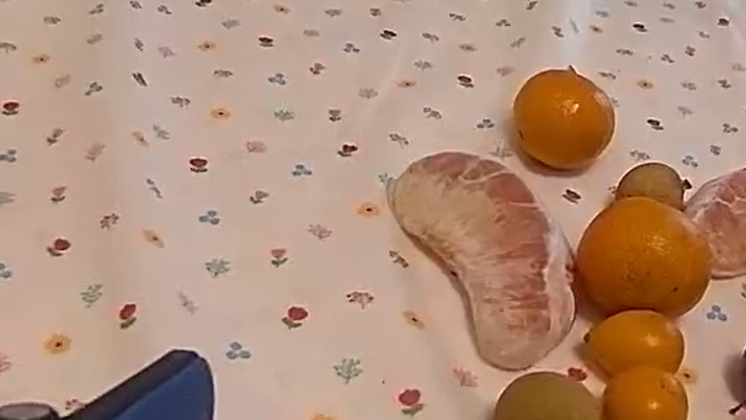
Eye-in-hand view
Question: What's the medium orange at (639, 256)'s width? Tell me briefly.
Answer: Somewhere near 1.7 inches.

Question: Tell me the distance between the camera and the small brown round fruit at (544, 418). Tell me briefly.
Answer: Estimated at 9.2 inches.

